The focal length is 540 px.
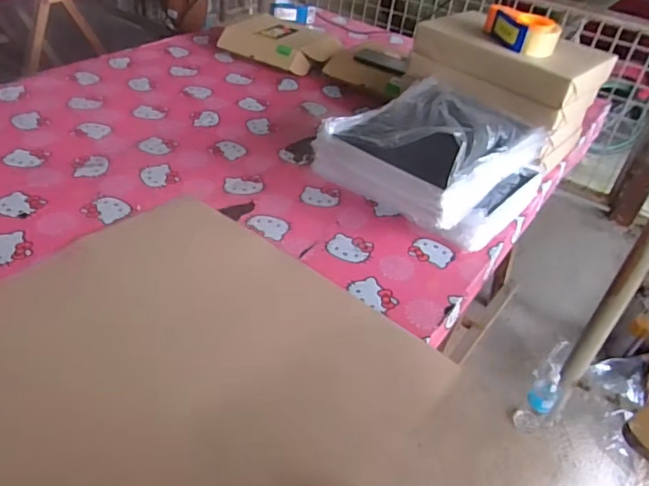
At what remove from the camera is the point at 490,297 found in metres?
2.01

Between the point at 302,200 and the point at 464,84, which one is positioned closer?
the point at 302,200

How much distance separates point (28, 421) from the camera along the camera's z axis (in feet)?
2.09

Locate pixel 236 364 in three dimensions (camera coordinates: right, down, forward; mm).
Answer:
(-114, 157, 707)

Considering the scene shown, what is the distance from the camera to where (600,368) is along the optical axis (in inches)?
77.43

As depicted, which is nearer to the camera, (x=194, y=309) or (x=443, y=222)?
(x=194, y=309)

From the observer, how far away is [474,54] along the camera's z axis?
123.6 centimetres

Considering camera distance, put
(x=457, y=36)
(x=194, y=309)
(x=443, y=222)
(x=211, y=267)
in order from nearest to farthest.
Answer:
(x=194, y=309) → (x=211, y=267) → (x=443, y=222) → (x=457, y=36)

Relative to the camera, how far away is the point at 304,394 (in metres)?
0.70

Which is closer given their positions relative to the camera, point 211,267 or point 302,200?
point 211,267

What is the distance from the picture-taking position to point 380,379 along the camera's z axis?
76.8 cm

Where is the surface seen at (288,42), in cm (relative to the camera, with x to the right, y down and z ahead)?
(-10.8, -60.8, 164.1)

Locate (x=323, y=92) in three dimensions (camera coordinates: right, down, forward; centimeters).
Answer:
(-0.3, -44.3, 159.3)

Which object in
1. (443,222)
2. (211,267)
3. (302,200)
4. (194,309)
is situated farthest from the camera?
(302,200)

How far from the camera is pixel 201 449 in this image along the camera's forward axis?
25.16 inches

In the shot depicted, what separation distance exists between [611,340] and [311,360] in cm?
187.6

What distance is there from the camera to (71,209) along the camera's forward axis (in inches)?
39.69

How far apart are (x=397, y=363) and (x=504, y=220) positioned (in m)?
0.44

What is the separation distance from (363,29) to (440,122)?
1.21 meters

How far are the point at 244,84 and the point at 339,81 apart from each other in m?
0.28

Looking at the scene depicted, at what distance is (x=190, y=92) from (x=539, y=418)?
1.52 meters

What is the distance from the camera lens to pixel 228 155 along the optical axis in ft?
4.03

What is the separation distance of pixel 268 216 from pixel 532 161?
0.60 m
